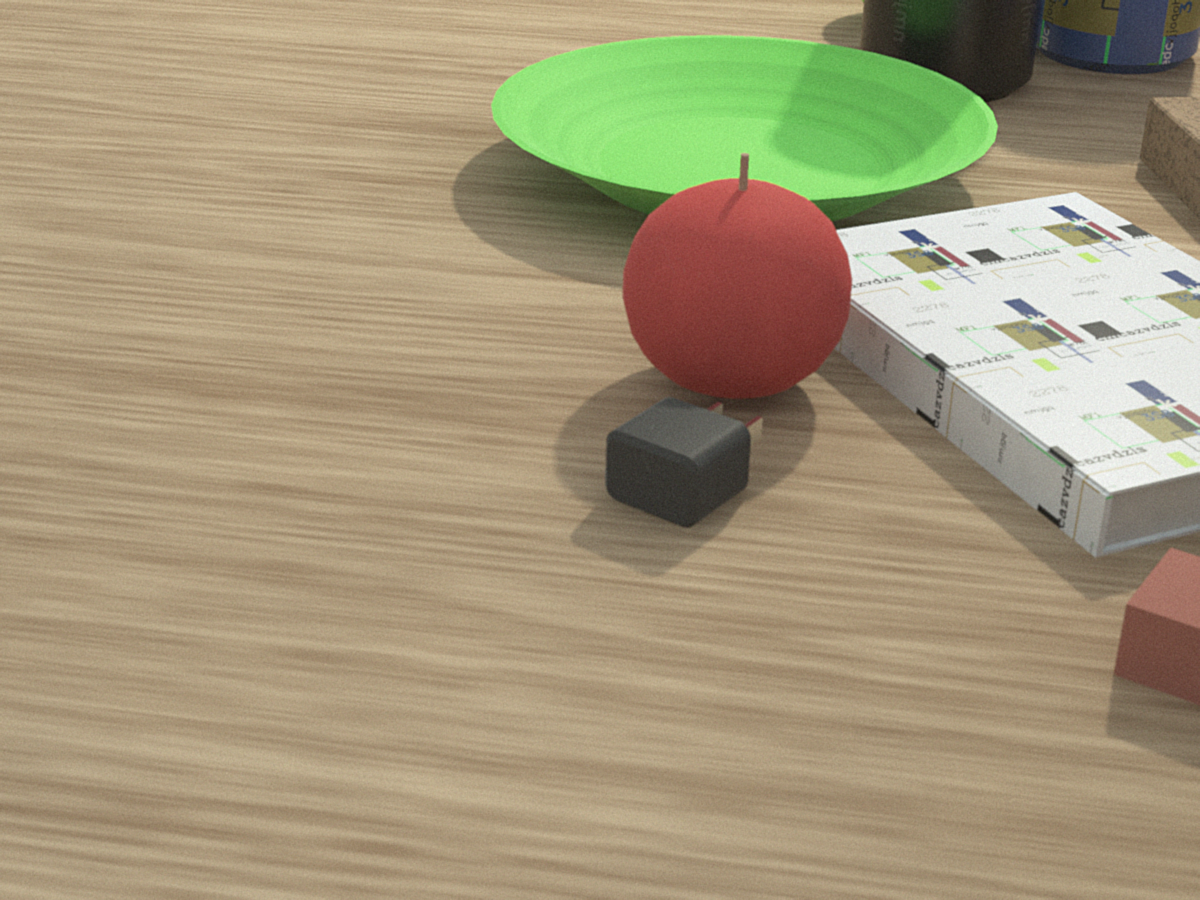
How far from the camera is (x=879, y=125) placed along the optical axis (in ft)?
2.38

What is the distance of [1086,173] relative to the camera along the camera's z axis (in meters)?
0.71

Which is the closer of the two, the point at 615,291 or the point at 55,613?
the point at 55,613

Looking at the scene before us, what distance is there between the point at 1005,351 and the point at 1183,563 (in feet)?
0.37

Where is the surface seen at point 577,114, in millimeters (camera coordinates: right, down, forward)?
(-9, -128, 721)

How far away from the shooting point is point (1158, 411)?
49.9cm

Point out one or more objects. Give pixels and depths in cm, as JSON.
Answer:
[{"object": "plate", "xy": [737, 107], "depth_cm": 74.8}, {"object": "book", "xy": [1044, 356], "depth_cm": 52.7}]

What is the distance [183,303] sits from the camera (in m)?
0.59

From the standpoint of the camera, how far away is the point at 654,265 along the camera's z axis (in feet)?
1.69

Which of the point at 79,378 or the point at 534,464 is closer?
the point at 534,464

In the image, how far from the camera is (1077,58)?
32.08 inches

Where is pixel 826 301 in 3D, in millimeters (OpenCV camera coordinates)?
(61, -40, 513)

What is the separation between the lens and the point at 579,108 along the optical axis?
0.72m

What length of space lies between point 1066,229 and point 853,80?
6.42 inches

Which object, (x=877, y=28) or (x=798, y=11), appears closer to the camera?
(x=877, y=28)

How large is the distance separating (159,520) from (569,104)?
306mm

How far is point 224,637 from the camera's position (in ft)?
1.42

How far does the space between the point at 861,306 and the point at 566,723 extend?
0.650 feet
